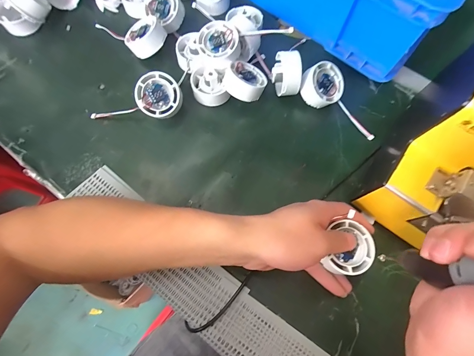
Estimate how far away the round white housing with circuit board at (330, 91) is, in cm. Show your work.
Opposite edges: (327, 60), (369, 140)
True size ≈ 11.8 cm
Size in pixels = √((369 − 327)² + (140 − 60)²) = 90 px
Focal length ≈ 260 px
Distance = focal length × true size ÷ size in pixels = 260 × 11.8 ÷ 90 = 34.1 cm
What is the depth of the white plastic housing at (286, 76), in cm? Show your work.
Opposite edges: (286, 50), (286, 96)
True size ≈ 6.0 cm
Size in pixels = 96 − 50 = 46 px
Distance = focal length × true size ÷ size in pixels = 260 × 6.0 ÷ 46 = 33.9 cm
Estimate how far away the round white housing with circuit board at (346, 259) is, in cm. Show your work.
Opposite edges: (347, 218), (347, 275)
True size ≈ 5.9 cm
Size in pixels = 275 − 218 = 57 px
Distance = focal length × true size ÷ size in pixels = 260 × 5.9 ÷ 57 = 26.9 cm
